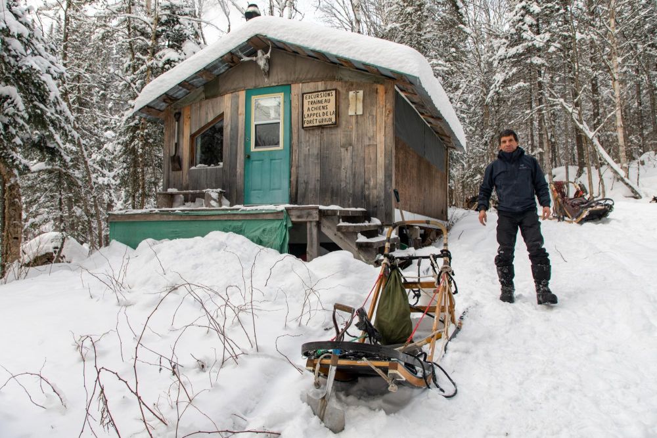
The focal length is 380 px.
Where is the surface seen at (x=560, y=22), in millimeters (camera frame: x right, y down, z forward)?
(10919, -9236, 17938)

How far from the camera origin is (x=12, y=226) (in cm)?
714

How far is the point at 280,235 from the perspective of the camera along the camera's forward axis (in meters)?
6.28

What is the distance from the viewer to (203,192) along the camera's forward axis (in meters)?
8.55

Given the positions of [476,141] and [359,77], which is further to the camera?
[476,141]

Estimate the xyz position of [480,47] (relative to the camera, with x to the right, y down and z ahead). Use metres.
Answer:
(8.41, -9.48, 21.09)

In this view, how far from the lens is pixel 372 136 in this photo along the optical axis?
7434mm

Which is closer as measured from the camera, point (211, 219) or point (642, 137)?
point (211, 219)

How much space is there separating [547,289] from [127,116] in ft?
30.0

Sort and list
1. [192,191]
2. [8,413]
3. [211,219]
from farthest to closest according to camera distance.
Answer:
[192,191]
[211,219]
[8,413]

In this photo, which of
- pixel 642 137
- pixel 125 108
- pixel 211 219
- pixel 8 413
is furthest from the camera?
pixel 642 137

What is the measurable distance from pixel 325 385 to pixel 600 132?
23.8 metres

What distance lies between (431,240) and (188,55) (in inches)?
407

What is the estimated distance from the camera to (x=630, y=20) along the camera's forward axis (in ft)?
45.1

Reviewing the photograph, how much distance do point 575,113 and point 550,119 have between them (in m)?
7.28

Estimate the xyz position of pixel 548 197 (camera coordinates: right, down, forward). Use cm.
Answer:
(262, -26, 455)

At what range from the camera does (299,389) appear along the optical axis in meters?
2.57

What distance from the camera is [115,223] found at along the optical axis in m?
7.61

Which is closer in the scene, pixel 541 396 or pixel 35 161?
pixel 541 396

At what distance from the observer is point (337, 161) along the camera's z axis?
7699mm

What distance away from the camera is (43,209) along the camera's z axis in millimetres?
16203

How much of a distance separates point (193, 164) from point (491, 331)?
7.81m

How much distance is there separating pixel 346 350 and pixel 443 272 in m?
1.34
